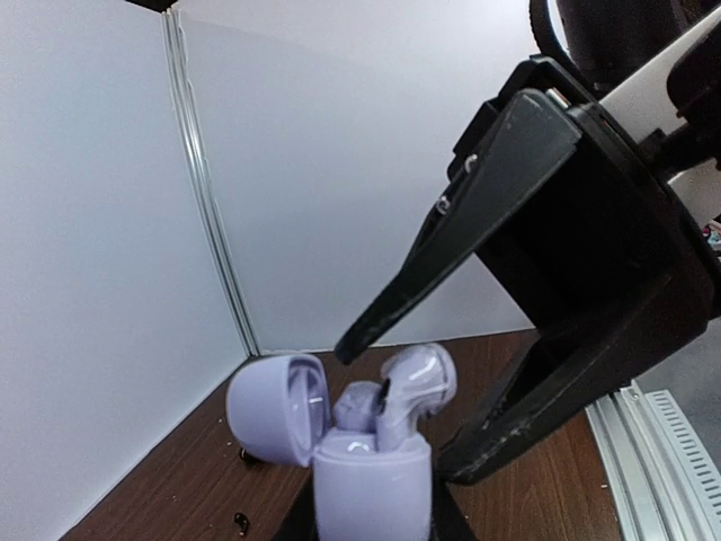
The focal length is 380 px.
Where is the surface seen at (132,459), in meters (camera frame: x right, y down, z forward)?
(-0.428, 0.319, 0.540)

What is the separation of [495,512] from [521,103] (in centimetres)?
39.1

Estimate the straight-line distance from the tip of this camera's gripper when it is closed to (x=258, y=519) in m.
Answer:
0.40

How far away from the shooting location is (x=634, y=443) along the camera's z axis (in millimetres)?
347

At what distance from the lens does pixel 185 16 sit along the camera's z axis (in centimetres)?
73.5

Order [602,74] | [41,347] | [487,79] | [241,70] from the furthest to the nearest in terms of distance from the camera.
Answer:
[241,70] → [487,79] → [41,347] → [602,74]

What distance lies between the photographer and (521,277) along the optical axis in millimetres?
127

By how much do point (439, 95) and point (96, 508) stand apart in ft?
3.14

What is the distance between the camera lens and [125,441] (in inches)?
21.38

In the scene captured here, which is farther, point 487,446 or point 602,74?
point 602,74

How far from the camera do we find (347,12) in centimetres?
66.1

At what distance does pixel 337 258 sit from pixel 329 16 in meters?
0.54

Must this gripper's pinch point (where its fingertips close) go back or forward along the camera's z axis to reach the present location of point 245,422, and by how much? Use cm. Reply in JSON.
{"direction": "back", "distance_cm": 3.5}

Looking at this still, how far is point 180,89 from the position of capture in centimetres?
78.0

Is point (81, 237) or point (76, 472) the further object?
point (81, 237)

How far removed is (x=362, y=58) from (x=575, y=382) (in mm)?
787

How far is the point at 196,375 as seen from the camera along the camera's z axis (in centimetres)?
76.1

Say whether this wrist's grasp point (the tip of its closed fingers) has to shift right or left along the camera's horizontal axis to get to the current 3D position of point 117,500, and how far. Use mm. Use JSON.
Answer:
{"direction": "left", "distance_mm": 393}

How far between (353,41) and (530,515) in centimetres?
84.9

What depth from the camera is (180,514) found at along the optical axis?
404mm

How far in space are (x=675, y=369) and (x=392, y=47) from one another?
0.77 meters

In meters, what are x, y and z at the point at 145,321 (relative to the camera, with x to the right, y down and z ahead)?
(-0.439, 0.078, 0.652)

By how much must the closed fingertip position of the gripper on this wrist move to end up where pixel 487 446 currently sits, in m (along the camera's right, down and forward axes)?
(0.023, -0.019, -0.023)

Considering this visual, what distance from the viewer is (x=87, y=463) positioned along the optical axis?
1.488ft

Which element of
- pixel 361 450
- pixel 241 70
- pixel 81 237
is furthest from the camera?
pixel 241 70

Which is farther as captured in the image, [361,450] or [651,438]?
[651,438]

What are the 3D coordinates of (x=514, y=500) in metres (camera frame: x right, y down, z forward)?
(0.154, 0.233, 0.338)
